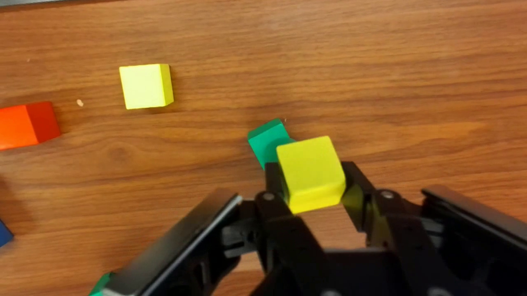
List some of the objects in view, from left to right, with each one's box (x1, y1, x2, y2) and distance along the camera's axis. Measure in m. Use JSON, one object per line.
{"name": "red block", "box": [0, 102, 61, 150], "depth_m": 0.224}
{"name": "green block", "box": [248, 118, 294, 169], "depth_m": 0.228}

